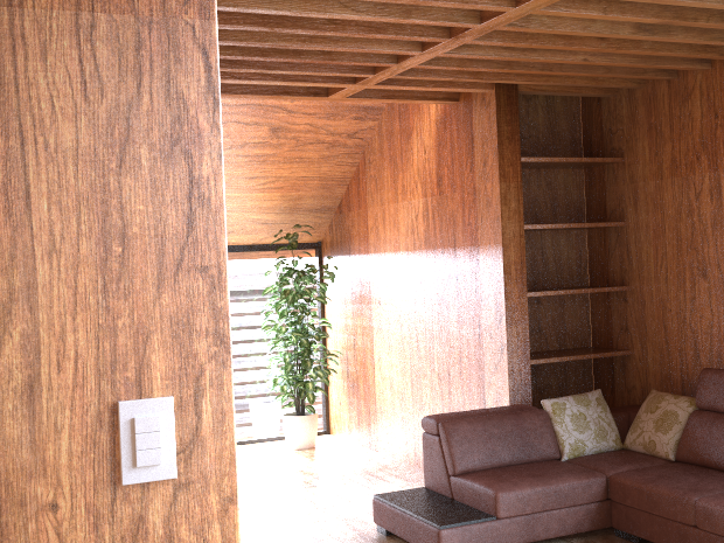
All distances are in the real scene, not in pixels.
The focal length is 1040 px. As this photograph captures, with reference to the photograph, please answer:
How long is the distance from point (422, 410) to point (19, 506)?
5312 millimetres

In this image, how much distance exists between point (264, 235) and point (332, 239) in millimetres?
525

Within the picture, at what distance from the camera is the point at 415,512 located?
16.0ft

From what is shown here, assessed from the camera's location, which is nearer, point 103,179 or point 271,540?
point 103,179

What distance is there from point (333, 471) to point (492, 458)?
201cm

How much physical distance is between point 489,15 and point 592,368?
300 cm

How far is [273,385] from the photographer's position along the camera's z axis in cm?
788

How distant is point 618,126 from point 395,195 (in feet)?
5.48

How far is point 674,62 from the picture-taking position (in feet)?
16.8

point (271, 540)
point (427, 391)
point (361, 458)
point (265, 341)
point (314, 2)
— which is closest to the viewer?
point (314, 2)

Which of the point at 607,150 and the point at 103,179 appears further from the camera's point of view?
the point at 607,150

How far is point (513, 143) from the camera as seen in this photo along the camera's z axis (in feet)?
18.7

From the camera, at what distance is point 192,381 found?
1.64 metres

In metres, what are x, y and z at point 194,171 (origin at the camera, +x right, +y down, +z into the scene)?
(-0.26, -0.16, 1.65)

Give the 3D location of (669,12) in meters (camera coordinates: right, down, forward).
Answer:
(1.25, -1.05, 4.09)

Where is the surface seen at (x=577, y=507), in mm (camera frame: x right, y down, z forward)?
(1018, 1117, 4840)

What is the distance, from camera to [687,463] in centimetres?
498

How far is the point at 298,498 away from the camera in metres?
6.20

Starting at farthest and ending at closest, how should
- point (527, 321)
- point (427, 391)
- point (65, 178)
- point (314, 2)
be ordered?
point (427, 391), point (527, 321), point (314, 2), point (65, 178)

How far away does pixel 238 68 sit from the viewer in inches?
192

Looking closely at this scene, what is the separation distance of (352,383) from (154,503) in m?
6.34

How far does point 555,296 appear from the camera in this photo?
20.6 ft

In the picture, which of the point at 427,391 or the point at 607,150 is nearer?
the point at 607,150
